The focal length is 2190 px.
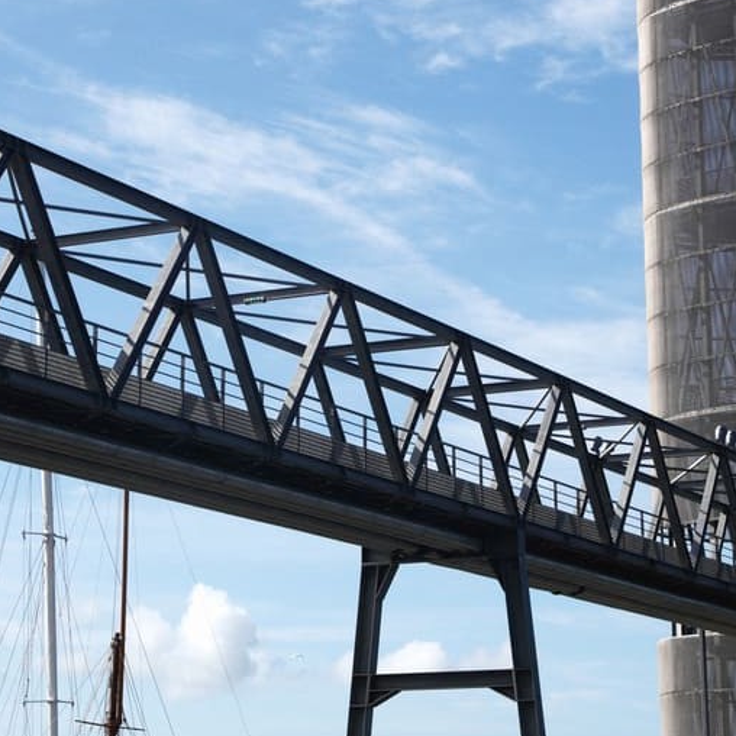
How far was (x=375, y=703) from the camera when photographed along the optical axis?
42609 mm

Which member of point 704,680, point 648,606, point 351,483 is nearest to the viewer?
point 351,483

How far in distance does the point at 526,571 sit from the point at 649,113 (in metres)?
37.1

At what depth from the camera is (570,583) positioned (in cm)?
4960

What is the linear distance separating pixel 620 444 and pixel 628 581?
6.69 metres

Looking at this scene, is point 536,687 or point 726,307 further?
point 726,307

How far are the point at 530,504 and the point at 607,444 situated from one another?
1267 centimetres

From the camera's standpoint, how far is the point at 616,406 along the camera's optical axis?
166ft

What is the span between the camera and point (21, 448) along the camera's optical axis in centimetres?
3463

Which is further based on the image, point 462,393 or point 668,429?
point 668,429

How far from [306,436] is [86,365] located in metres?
6.36

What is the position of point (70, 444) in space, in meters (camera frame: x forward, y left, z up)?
(34.54, 4.66, -1.19)

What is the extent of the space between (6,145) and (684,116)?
48125mm

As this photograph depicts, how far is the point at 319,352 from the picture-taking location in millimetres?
38680

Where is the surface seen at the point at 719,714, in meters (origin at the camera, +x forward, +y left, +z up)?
(73.14, -11.52, -11.35)

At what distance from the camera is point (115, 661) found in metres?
67.2

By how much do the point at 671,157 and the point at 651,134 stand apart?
1659mm

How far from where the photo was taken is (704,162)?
7581cm

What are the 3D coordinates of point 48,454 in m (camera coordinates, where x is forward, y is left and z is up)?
(34.99, 5.07, -1.36)

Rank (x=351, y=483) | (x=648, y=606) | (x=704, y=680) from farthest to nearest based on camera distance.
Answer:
(x=704, y=680) > (x=648, y=606) > (x=351, y=483)

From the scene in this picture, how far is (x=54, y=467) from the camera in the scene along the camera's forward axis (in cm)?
3541

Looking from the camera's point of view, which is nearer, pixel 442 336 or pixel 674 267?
pixel 442 336

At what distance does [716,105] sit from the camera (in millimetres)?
75602
